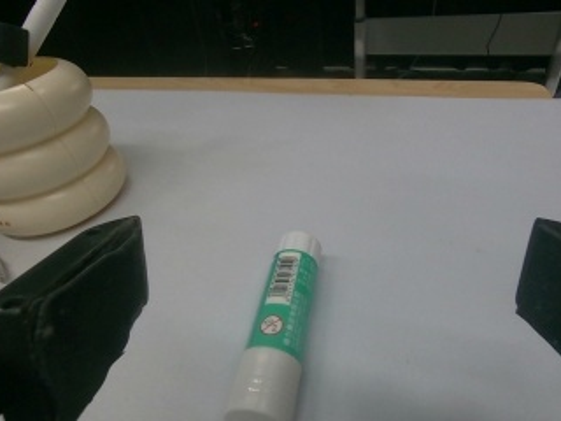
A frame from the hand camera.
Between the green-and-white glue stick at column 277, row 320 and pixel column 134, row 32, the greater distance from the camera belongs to pixel column 134, row 32.
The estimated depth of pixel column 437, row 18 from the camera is 145.5 centimetres.
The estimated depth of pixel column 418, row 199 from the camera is 25.3 centimetres.
